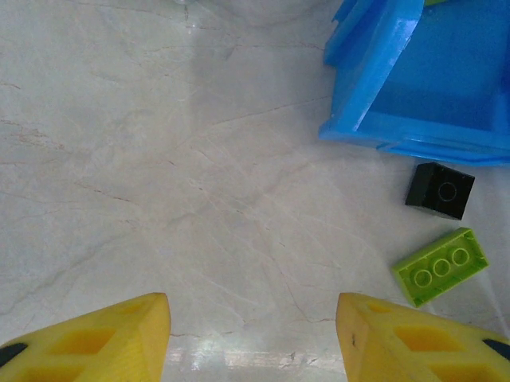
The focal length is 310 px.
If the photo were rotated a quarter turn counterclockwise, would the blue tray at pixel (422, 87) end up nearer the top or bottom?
top
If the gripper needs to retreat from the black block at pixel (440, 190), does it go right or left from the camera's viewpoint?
left
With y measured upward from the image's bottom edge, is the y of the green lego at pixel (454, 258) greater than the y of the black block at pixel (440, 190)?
no
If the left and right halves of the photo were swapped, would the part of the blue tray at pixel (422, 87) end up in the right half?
no
